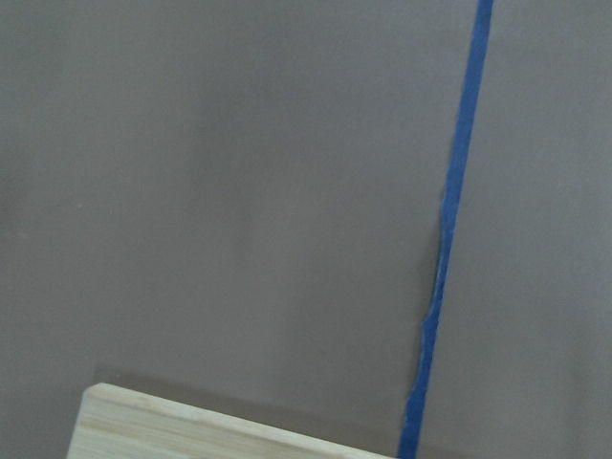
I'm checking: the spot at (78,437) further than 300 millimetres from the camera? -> No.
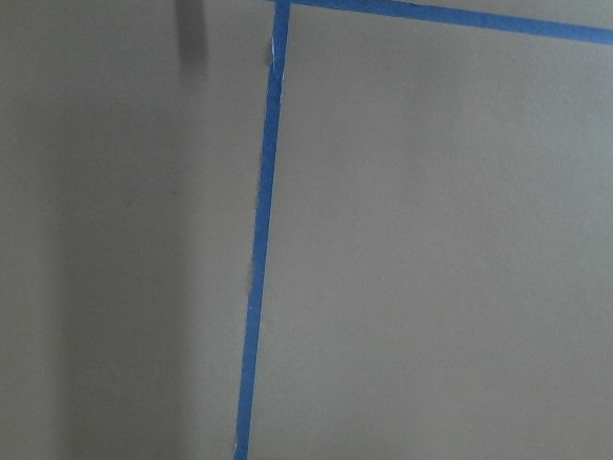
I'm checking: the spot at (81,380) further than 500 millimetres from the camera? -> No.
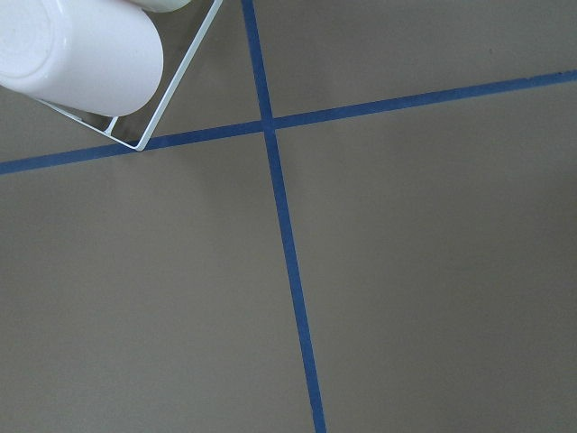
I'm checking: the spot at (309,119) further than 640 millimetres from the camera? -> No.
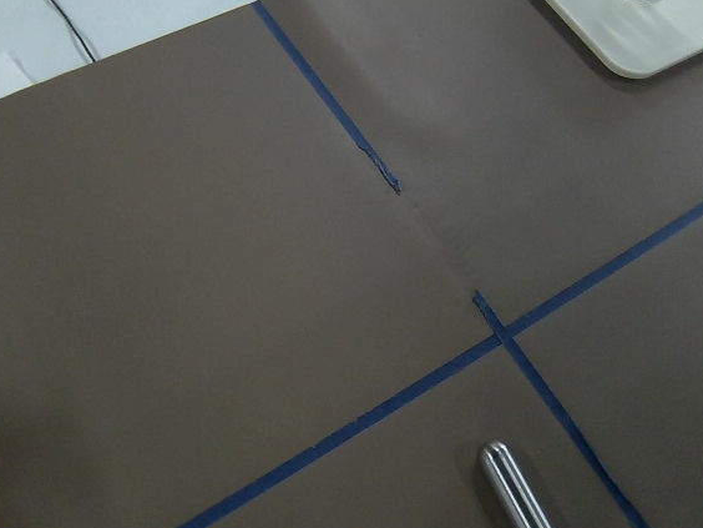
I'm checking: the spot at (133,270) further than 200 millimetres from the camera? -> Yes.
